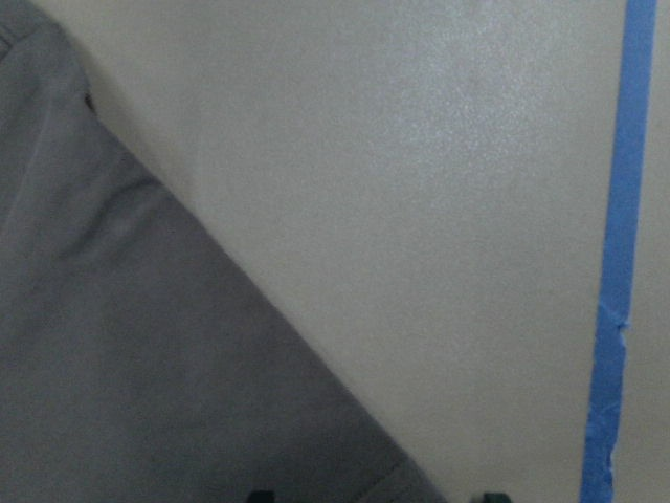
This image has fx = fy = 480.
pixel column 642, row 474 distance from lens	6 inches.
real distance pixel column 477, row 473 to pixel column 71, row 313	5 inches.
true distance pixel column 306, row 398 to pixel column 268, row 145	3 inches.
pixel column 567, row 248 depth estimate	6 inches.
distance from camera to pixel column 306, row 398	6 inches.
